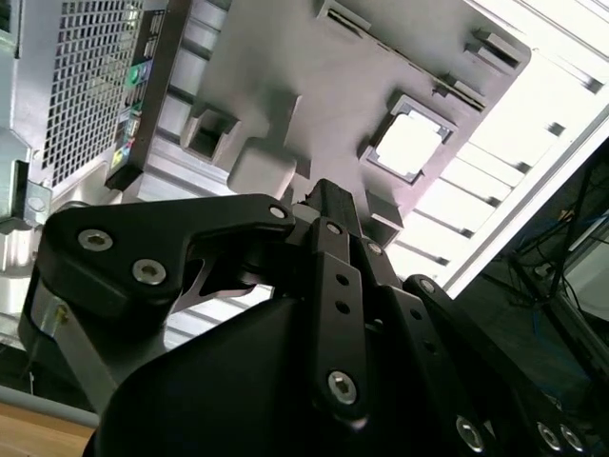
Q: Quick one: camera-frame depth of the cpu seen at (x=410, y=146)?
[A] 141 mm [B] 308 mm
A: [B]
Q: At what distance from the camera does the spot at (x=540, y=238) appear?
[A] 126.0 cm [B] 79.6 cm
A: [A]
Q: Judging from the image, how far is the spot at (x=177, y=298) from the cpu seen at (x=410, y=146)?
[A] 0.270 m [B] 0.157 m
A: [A]
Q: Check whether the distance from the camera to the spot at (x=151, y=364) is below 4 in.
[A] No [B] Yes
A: [B]
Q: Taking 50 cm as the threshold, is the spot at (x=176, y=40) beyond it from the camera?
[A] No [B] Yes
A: [A]
